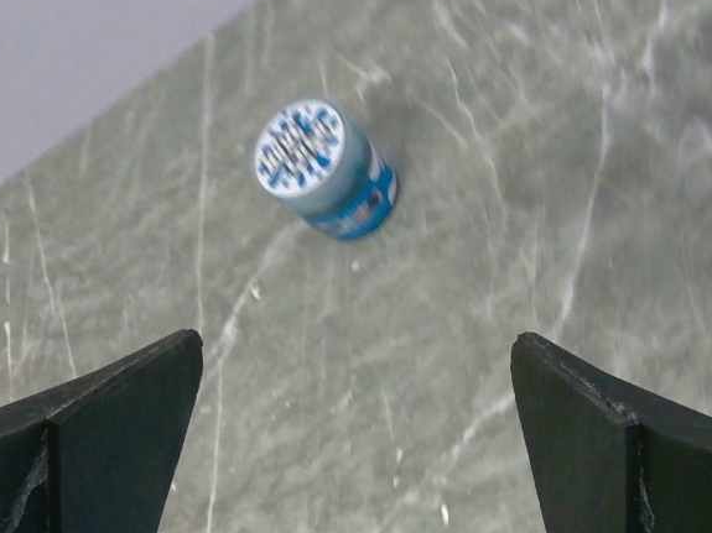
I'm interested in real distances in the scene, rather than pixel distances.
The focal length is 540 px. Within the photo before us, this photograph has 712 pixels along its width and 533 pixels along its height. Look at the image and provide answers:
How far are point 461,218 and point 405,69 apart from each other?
12.2 cm

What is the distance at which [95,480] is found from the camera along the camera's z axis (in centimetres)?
9.4

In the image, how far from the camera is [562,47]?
1.059ft

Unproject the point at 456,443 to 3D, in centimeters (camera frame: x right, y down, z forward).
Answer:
(5.4, 9.5, 28.4)

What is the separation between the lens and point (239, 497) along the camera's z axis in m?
0.334

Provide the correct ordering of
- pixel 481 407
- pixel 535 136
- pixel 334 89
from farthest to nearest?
pixel 334 89 > pixel 535 136 > pixel 481 407

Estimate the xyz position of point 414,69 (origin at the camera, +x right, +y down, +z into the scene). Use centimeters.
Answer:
(4.0, -13.5, 36.9)

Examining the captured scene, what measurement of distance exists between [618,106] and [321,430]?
254mm

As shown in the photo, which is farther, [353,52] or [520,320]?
[353,52]

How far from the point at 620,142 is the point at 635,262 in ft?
0.228

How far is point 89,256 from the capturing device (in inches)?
18.44

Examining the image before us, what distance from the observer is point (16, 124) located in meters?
0.513

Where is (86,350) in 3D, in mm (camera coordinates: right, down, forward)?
(-216, 68, 437)

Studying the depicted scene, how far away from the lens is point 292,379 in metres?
0.342

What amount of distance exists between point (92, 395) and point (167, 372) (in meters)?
0.029

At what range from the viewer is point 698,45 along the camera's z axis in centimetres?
28.6

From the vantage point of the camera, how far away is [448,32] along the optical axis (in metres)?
0.365

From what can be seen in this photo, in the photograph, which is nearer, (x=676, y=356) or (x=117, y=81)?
(x=676, y=356)

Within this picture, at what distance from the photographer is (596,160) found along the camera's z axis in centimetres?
29.4

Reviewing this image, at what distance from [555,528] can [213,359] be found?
299mm

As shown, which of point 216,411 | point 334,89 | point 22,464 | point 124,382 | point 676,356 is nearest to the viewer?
point 22,464

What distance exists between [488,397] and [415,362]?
0.152 ft
